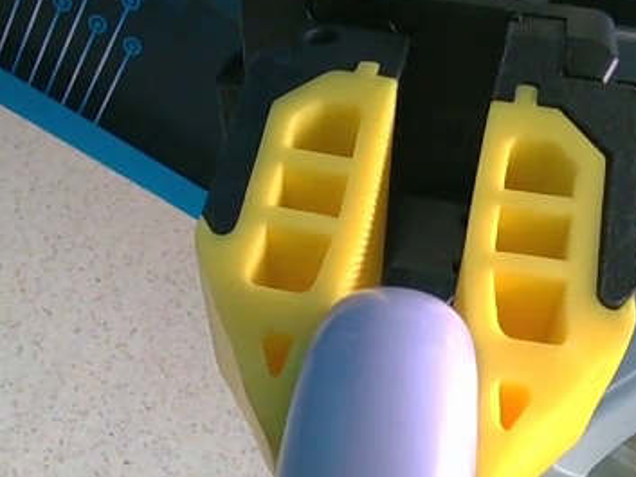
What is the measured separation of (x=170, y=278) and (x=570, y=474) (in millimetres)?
367

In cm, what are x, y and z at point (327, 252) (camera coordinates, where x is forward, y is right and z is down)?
(10.5, 0.1, 0.2)

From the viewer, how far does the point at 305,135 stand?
0.387 feet

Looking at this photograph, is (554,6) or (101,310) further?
(101,310)

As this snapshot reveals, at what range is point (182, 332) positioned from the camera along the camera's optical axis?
0.58m

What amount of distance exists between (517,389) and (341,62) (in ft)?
0.21

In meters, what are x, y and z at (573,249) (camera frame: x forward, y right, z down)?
(0.100, 0.037, 0.002)

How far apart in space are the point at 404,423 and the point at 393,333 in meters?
0.01

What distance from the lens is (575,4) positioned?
0.449 ft

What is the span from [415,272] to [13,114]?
610 mm

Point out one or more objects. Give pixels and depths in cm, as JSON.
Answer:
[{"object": "case", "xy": [379, 459], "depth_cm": 6.4}]

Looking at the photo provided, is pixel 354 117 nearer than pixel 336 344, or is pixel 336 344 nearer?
pixel 336 344

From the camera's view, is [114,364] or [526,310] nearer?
[526,310]

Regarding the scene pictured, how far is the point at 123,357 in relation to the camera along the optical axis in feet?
1.74

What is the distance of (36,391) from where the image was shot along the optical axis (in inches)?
18.59

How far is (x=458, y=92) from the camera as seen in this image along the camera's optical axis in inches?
5.48

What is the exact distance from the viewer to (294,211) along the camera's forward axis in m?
0.11

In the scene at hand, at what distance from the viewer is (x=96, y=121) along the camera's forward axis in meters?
0.75
